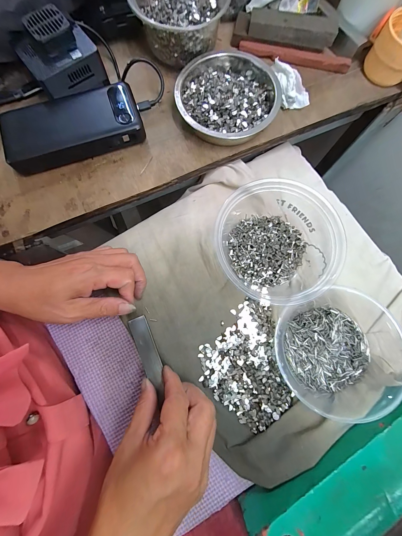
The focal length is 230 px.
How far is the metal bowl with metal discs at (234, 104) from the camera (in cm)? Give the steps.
Opposite edges: (173, 97), (281, 97)
True size ≈ 13.2 cm
Apparent size = 281 - 173 = 108 px
Distance = focal length · true size / apparent size = 230 · 13.2 / 108 = 28.1 cm
